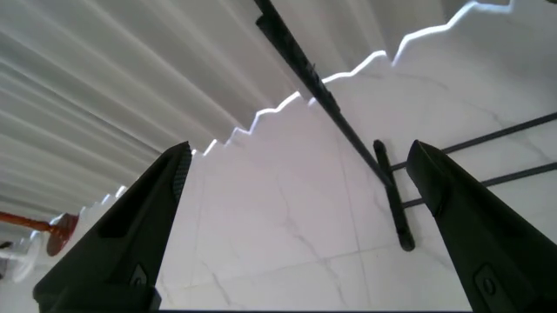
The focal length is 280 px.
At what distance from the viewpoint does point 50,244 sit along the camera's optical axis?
7.555 feet

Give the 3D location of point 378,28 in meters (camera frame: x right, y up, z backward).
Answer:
(0.412, 0.524, -1.139)

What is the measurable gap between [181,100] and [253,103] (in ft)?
1.172

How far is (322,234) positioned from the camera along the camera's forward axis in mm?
1035

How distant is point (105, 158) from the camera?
1.727m

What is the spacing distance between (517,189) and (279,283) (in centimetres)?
79.6

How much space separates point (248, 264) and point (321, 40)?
0.984m

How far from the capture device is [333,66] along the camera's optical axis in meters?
1.305

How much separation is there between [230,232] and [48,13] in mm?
1090

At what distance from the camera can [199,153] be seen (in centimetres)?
169.8

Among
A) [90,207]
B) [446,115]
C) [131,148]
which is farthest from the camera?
[90,207]

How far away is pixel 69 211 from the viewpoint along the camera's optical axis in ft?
7.371

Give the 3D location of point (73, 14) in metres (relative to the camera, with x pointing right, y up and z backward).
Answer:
(-0.731, 0.519, -1.016)

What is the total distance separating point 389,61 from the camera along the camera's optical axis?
122.3 centimetres

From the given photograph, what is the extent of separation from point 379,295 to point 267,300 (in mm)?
408

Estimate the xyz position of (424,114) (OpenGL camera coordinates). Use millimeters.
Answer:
(539, 158, -1027)

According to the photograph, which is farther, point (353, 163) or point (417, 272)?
point (353, 163)

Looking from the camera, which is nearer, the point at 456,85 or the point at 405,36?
the point at 456,85

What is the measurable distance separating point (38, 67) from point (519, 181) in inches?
70.43

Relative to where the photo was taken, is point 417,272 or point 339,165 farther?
point 339,165

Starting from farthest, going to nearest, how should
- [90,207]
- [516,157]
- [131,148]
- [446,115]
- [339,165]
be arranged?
[90,207] > [131,148] > [339,165] > [446,115] > [516,157]

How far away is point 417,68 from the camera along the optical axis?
1.135 m

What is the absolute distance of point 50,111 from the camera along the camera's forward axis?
1.394 meters
